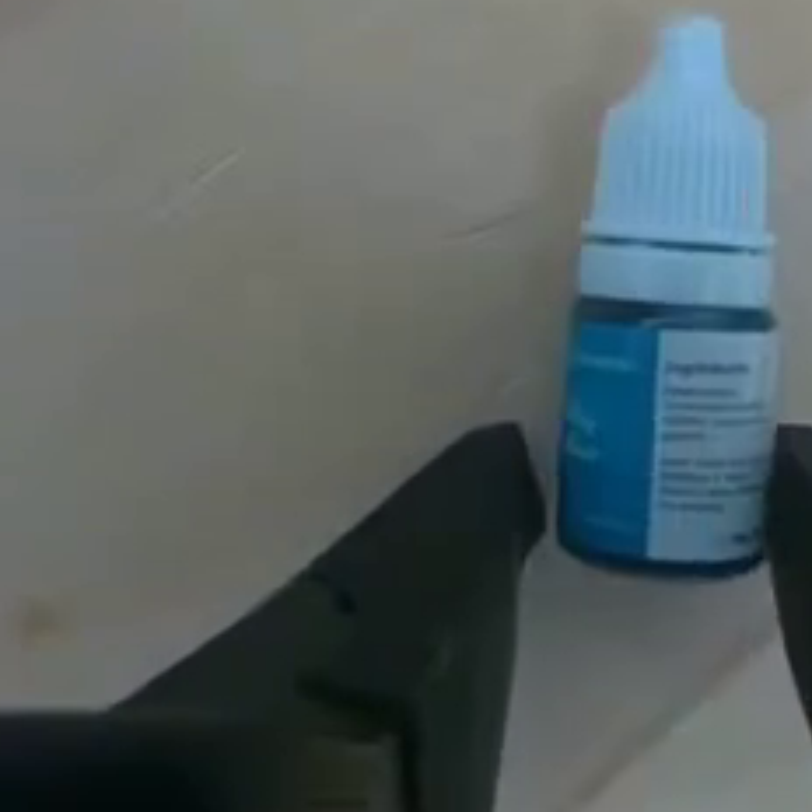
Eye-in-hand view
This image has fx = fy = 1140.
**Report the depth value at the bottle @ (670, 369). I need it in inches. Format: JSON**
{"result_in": 3.7}

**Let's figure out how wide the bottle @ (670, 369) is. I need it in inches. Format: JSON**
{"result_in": 0.7}

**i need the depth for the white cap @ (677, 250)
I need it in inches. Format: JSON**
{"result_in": 3.8}

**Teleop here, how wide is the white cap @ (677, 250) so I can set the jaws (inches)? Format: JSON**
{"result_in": 0.6}

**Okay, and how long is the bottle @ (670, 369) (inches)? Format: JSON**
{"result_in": 1.9}

